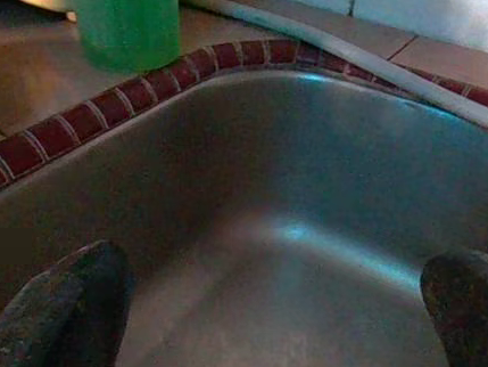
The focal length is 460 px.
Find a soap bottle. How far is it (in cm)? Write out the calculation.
Position in the image: (127, 11)
Edges: (79, 22), (178, 22)
Size in pixels = 178 − 79 = 99 px
True size ≈ 5.7 cm
Distance = focal length × true size / size in pixels = 460 × 5.7 / 99 = 26.5 cm
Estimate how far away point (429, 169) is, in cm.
29.0
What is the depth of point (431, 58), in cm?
30.9
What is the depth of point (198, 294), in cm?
34.1
